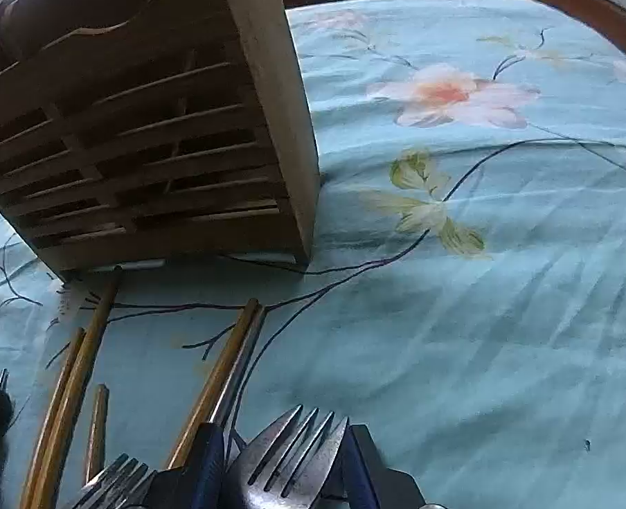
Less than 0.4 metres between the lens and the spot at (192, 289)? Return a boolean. True
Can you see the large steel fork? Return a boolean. True
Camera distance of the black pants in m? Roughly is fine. Not in this picture
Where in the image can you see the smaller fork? (104, 490)
